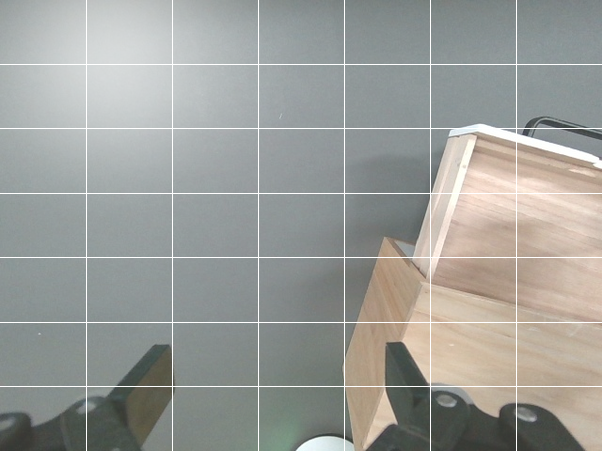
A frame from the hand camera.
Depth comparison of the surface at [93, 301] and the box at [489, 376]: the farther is the surface at [93, 301].
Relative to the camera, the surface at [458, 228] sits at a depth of 0.481 meters.
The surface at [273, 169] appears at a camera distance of 0.581 meters.
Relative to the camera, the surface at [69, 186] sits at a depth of 0.593 meters.
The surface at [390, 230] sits 0.604 meters from the camera.
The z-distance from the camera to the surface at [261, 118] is 0.561 meters.
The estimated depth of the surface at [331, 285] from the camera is 0.630 meters.
